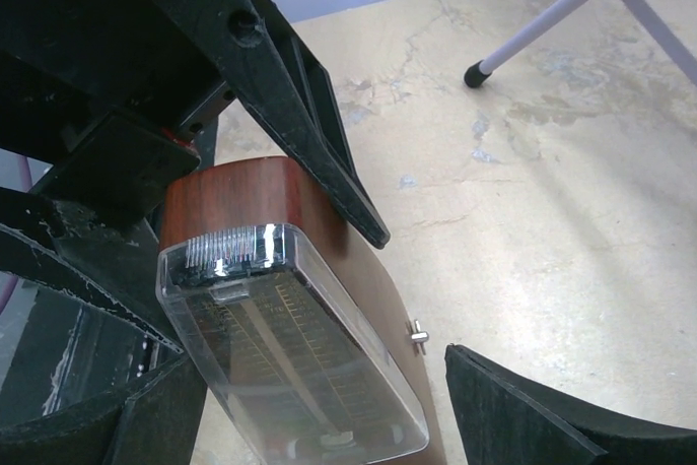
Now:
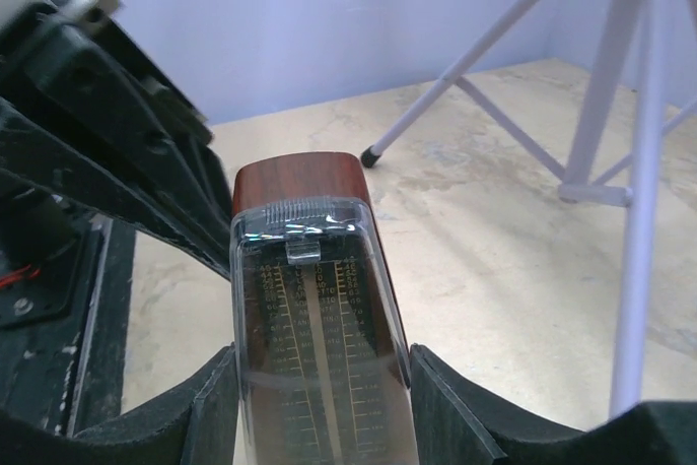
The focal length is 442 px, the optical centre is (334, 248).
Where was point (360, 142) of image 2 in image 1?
[467, 50]
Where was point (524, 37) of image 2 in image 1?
out of view
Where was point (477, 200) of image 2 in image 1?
[607, 142]
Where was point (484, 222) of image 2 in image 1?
[611, 176]
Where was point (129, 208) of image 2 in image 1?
moved
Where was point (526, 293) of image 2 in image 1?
[649, 282]
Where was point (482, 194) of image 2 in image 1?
[616, 134]
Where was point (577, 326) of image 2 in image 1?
out of view
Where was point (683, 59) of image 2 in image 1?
out of view
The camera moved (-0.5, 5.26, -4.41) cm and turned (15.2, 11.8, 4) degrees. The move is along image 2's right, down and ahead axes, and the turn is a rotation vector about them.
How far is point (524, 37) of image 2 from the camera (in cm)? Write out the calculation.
Match in image 1: out of view, so can't triangulate
Estimated depth ≈ 75.5 cm
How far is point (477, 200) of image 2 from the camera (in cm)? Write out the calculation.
Match in image 1: (607, 142)
Lens distortion: small
Corrected for the turn = (607, 142) rotated by (-15.2, -11.8, -4) degrees = (485, 252)
Shift in y = 252 - 200 = 52 px
Pixels from centre = 252 - 248 = 4 px
Depth = (focal length · move down - pixels from centre · move ahead) / shift = (442 · 5.26 - 4 · (-4.41)) / 52 = (2324.92 - (-17.64)) / 52 = 2342.56 / 52 = 45.0 cm
